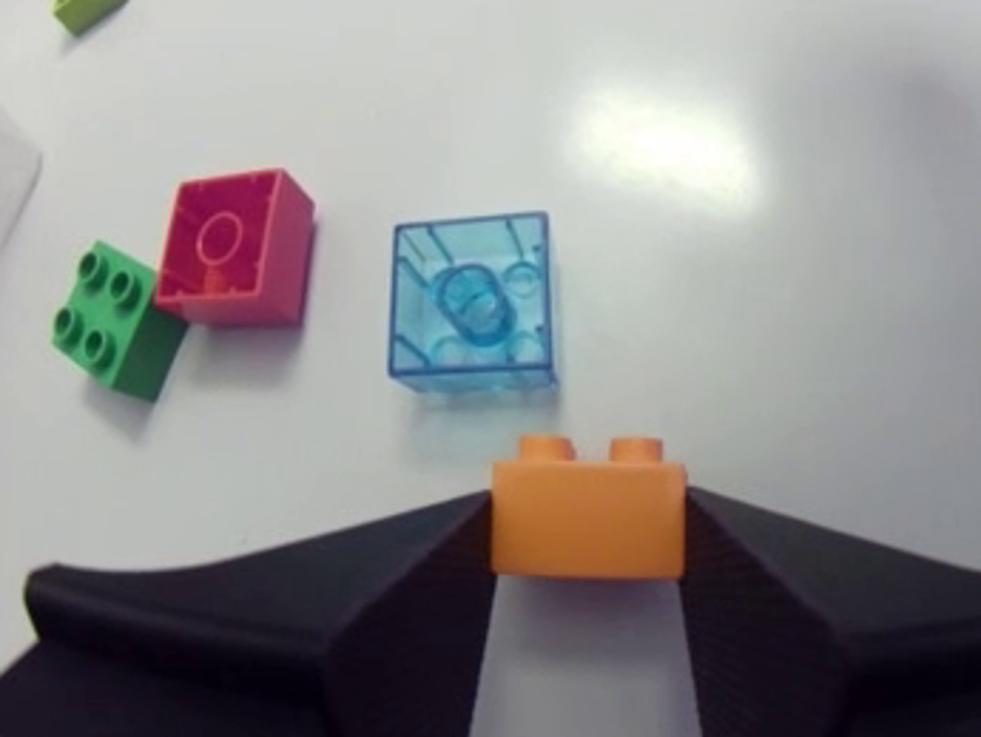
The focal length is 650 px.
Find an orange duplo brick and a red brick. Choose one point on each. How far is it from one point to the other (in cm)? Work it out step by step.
Orange duplo brick: pixel (587, 496), depth ~ 10.0 cm
Red brick: pixel (237, 251), depth ~ 13.0 cm
Difference in the image plane ~ 9.0 cm
Depth difference = 13.0 - 10.0 = 3.0 cm
Total distance = sqrt(difference in the image plane**2 + depth difference**2) = sqrt(9.0**2 + 3.0**2) = 9.5 cm
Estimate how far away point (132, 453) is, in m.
0.140
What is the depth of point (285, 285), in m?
0.136
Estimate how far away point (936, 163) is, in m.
0.148
